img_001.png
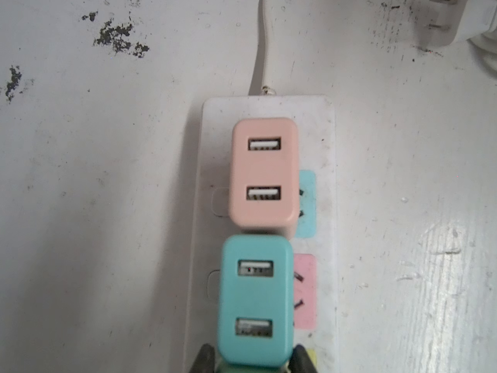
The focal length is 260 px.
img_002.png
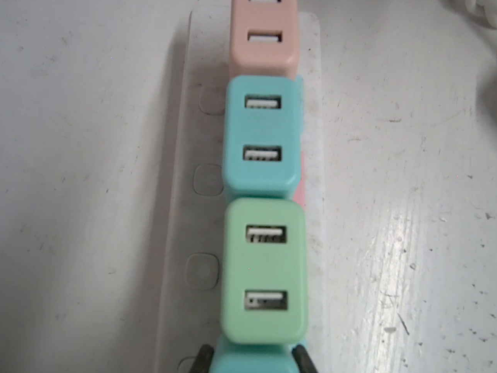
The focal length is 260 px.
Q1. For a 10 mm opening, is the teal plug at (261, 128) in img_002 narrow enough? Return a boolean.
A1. false

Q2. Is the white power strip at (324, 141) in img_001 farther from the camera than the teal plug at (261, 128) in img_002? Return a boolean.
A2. true

